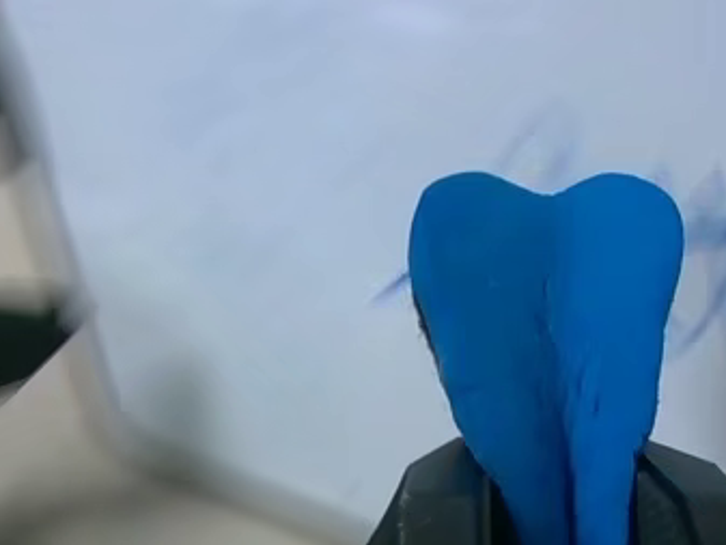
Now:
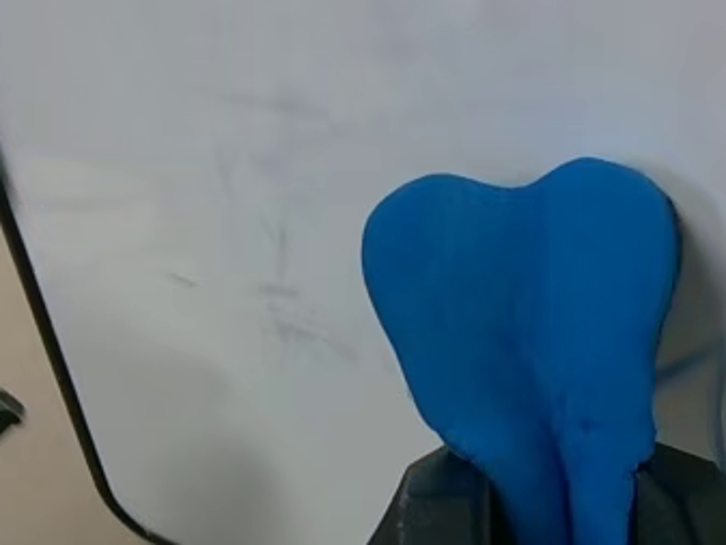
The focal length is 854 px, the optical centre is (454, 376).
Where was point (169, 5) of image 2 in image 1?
[123, 23]
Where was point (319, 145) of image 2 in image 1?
[219, 108]
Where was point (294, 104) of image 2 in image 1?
[201, 82]
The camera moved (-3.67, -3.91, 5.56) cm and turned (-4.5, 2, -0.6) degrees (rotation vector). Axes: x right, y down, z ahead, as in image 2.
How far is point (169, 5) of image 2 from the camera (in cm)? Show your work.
In image 1: (123, 23)
Lens distortion: small
Corrected for the turn = (123, 23) rotated by (4.5, -2, 0.6) degrees = (79, -68)
Disparity in x = 79 - 169 = -90 px
Pixels from centre = 79 - 454 = -375 px
Depth = (focal length · move right - pixels from centre · move ahead) / disparity = (854 · (-3.67) - (-375) · 5.56) / (-90) = (-3134.18 - (-2085)) / (-90) = -1049.18 / (-90) = 11.7 cm
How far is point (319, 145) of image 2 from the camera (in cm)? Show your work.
In image 1: (219, 108)
Lens distortion: small
Corrected for the turn = (219, 108) rotated by (4.5, -2, 0.6) degrees = (183, 26)
Disparity in x = 183 - 319 = -136 px
Pixels from centre = 183 - 454 = -271 px
Depth = (focal length · move right - pixels from centre · move ahead) / disparity = (854 · (-3.67) - (-271) · 5.56) / (-136) = (-3134.18 - (-1506.76)) / (-136) = -1627.42 / (-136) = 12.0 cm
